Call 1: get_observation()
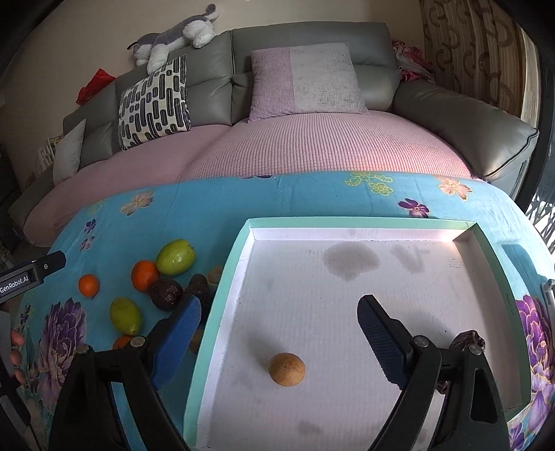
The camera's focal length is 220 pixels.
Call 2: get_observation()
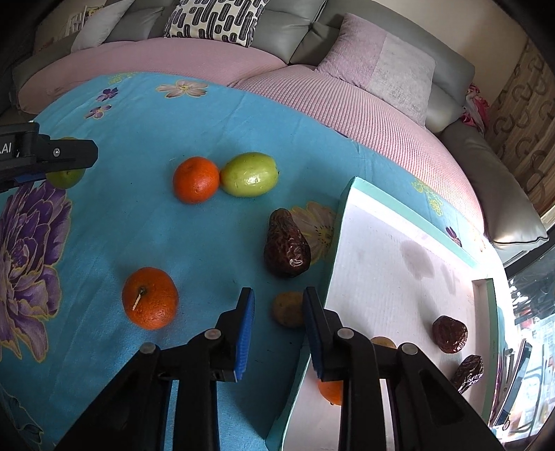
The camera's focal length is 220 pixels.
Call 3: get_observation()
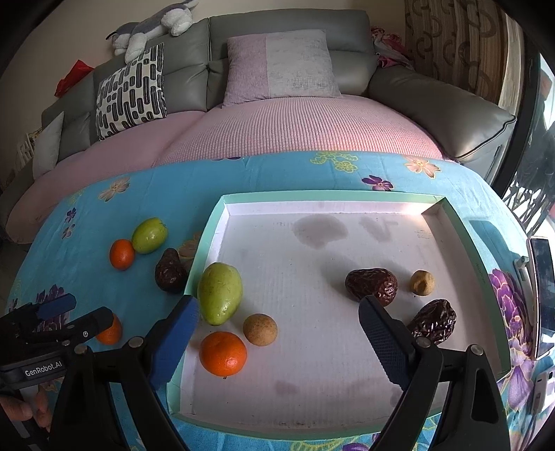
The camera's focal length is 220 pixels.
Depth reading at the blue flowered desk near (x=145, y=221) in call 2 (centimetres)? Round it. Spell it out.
Fourteen centimetres.
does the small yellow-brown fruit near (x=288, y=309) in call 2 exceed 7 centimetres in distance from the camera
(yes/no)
Yes.
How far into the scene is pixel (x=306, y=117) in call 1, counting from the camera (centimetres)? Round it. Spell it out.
Fifty-nine centimetres.
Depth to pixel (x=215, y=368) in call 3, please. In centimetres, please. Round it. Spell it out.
Twelve centimetres.
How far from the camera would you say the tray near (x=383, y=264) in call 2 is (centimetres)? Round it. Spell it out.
Eighteen centimetres.
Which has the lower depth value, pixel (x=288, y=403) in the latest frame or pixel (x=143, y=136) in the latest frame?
Pixel (x=288, y=403) in the latest frame.
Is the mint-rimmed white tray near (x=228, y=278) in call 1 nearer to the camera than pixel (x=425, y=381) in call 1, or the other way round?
Pixel (x=425, y=381) in call 1.
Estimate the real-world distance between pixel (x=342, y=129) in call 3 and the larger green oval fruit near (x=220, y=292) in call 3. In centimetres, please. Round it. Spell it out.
Forty-three centimetres.
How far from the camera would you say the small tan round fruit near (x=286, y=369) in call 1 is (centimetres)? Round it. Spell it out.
Twelve centimetres.
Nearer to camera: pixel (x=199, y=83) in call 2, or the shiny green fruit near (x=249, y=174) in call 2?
The shiny green fruit near (x=249, y=174) in call 2.
